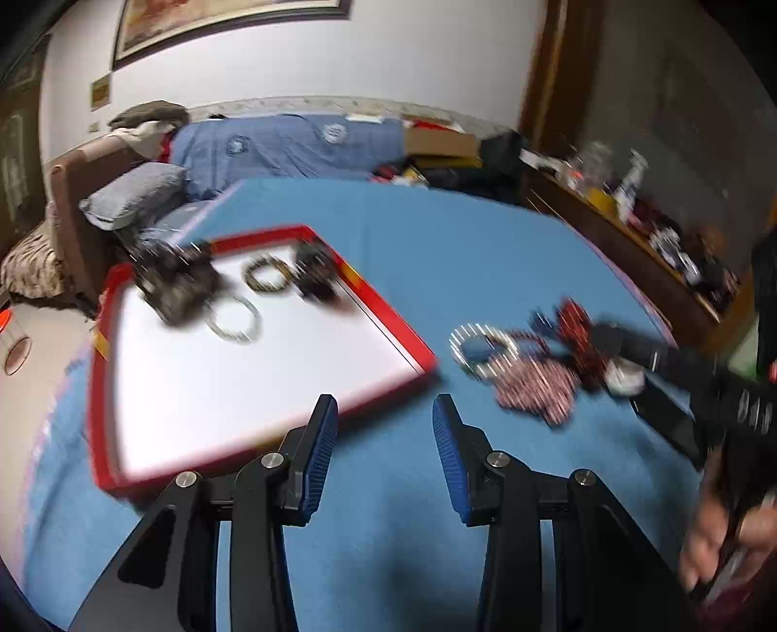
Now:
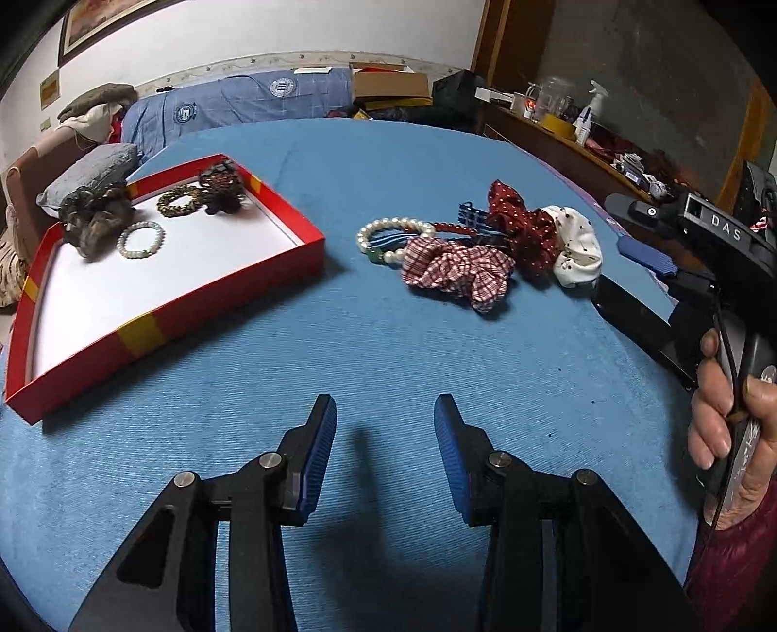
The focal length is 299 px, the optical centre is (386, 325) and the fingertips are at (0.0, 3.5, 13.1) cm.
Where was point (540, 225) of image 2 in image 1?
[602, 346]
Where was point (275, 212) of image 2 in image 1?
[376, 313]
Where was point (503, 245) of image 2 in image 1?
[571, 363]
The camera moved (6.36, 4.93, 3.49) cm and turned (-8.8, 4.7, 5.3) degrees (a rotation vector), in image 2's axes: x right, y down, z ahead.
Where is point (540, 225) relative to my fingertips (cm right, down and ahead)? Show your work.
Match in image 1: (602, 346)
Lens distortion: too large to triangulate
Depth ≈ 22.1 cm
Right of the camera ≈ 13.3 cm
Down from the camera ≈ -8.6 cm
From the fingertips = (right, down, depth) - fingertips = (13.3, -8.6, 22.1) - (0.0, 3.5, 13.1) = (13.3, -12.1, 9.0) cm
Would the fingertips close on that exact spot? no
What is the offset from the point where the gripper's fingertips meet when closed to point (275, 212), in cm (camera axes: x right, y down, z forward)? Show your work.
Match in image 1: (376, 313)
Lens distortion: too large to triangulate
Depth ≈ 24.2 cm
Right of the camera ≈ -10.0 cm
Down from the camera ≈ -10.2 cm
From the fingertips = (right, down, depth) - fingertips = (-10.0, -10.2, 24.2) - (0.0, 3.5, 13.1) = (-10.0, -13.7, 11.1) cm
Would the fingertips close on that exact spot? no
